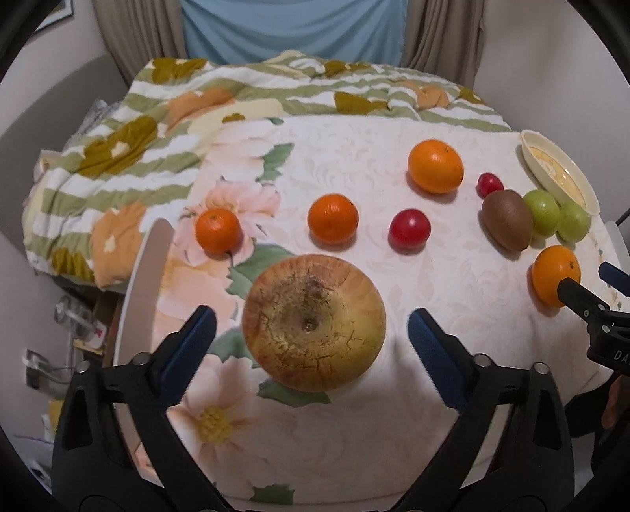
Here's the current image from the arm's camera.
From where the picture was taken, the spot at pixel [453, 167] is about 186mm away.
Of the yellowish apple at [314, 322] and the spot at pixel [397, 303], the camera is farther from the spot at pixel [397, 303].
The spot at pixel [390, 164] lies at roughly 242mm from the camera.
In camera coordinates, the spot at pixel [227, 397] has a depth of 124mm.
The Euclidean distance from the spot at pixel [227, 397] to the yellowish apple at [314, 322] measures 89mm.
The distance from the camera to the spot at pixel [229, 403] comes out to 122mm.
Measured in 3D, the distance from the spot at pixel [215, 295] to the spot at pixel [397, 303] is 131mm.
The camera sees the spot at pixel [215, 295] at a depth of 164mm.
